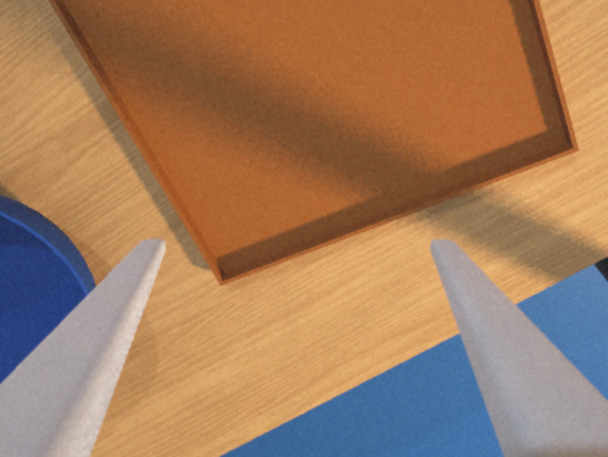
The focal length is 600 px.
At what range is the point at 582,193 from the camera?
17.84 inches

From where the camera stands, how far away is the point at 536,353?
4.41 inches

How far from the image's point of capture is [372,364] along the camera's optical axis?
536 mm

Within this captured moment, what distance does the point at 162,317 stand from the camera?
514 mm

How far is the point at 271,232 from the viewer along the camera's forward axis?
0.469m

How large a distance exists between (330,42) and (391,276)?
197mm

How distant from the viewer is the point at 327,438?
4.732 feet

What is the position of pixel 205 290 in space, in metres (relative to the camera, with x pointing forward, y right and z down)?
(0.500, -0.082, 0.051)

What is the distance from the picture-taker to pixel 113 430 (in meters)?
0.578

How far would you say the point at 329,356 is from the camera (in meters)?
0.533

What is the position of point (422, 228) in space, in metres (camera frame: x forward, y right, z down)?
(0.469, 0.094, 0.000)

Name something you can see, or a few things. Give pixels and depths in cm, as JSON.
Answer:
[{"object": "tray", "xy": [304, 30], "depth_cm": 39.3}]
